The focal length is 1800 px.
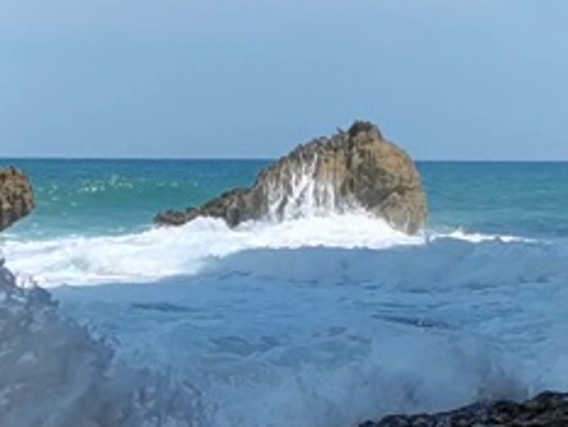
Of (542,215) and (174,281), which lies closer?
(174,281)

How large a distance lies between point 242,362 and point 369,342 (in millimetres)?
1015

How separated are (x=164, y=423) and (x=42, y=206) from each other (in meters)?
25.7

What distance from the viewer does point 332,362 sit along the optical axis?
11045 mm

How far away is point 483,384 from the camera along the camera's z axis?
10032mm

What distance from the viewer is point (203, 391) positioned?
956cm

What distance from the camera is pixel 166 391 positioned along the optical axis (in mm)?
8798

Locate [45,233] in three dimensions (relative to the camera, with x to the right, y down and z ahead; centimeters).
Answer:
(-392, 32, 2958)

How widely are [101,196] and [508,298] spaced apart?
22982 mm

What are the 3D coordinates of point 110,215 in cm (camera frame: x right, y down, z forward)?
(-322, 5, 3350)

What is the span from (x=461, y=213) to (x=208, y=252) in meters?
13.7

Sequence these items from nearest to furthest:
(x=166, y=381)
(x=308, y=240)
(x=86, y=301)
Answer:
(x=166, y=381) → (x=86, y=301) → (x=308, y=240)

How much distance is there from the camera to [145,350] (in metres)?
11.3

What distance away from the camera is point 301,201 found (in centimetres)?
2596

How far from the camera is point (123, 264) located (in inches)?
849

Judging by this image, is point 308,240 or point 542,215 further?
point 542,215

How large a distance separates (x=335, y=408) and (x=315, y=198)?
16.9m

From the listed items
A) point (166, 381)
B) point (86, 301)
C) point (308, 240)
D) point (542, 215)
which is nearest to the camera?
point (166, 381)

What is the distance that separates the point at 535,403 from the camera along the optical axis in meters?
6.71

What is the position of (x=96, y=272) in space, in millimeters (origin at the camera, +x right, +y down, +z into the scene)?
(-2200, 686, 21116)

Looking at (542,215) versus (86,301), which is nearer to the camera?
(86,301)

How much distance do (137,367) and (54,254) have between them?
14.5 m

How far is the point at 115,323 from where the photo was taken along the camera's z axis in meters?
13.4
